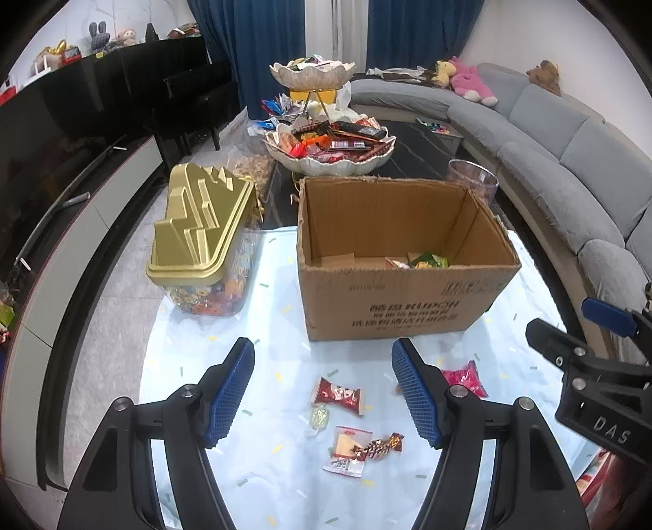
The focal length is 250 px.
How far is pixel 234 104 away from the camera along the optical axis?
1899 millimetres

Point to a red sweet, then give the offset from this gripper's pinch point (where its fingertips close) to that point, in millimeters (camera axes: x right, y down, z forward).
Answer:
(337, 396), offset (16, 102, 133)

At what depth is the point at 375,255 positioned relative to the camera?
398 mm

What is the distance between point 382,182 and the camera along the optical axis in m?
0.294

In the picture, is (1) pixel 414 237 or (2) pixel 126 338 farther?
(2) pixel 126 338

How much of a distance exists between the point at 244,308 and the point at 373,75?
2193 millimetres

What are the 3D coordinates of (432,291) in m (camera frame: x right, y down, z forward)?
(0.107, 0.014, 0.229)

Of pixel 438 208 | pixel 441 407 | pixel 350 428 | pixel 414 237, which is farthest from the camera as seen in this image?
pixel 414 237

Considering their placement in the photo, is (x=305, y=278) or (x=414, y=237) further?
(x=414, y=237)

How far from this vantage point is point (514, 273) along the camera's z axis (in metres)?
0.210

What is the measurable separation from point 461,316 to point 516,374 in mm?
150

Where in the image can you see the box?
[403, 261]

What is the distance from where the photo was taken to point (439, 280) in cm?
21.4

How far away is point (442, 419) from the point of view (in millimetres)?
65

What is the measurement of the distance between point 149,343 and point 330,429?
0.296 metres

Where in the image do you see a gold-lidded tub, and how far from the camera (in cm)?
[202,232], 27.2 cm

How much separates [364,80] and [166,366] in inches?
83.51

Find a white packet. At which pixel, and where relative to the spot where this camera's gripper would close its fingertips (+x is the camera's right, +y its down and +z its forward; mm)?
(349,451), offset (29, 159, 100)

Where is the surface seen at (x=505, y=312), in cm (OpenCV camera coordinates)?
(30.5, 5.9, 33.6)

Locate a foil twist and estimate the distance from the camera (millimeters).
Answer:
(378, 444), 227 millimeters

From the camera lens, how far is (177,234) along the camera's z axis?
0.250 meters

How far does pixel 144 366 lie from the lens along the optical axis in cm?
29.1

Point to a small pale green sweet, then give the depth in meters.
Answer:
[320,418], 0.257 meters
